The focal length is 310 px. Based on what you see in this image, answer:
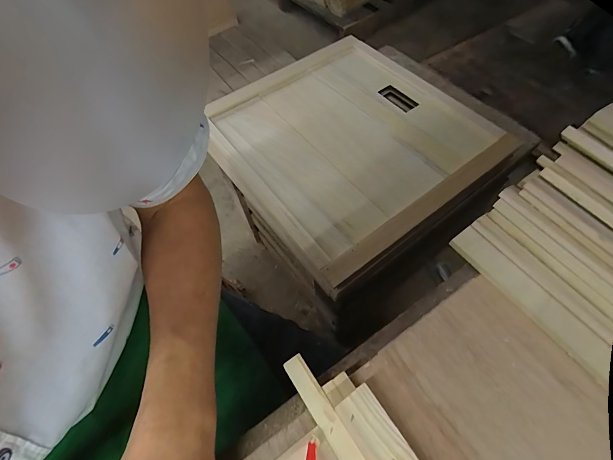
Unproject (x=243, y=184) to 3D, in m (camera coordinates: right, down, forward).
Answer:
(-0.122, -0.088, 0.594)

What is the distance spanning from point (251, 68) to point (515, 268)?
143.9 centimetres

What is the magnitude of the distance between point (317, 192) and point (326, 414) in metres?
0.382

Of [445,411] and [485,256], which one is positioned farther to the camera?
[485,256]

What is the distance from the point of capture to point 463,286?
272 mm

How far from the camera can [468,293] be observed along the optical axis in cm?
26.7

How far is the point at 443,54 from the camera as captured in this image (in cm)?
137.5

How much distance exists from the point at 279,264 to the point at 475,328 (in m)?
0.826

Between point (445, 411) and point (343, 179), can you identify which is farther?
point (343, 179)

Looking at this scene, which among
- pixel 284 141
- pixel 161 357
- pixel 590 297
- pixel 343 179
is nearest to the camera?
pixel 161 357

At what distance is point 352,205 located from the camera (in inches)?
20.79

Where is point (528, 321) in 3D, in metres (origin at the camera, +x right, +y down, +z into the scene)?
(0.182, 0.075, 0.250)

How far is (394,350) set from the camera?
0.812 ft

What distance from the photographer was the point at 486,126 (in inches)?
23.44

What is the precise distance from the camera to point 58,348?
0.203 metres

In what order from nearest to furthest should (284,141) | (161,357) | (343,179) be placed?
(161,357), (343,179), (284,141)

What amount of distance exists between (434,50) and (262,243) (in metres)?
1.229

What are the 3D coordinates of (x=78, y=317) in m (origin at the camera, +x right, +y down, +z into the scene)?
(-0.155, 0.060, 0.208)

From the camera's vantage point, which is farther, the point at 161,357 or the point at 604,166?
the point at 604,166

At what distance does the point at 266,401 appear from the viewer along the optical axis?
29.6 cm

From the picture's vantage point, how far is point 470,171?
53.9 cm

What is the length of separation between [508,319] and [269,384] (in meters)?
0.226

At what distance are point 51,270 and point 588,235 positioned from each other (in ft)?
1.295
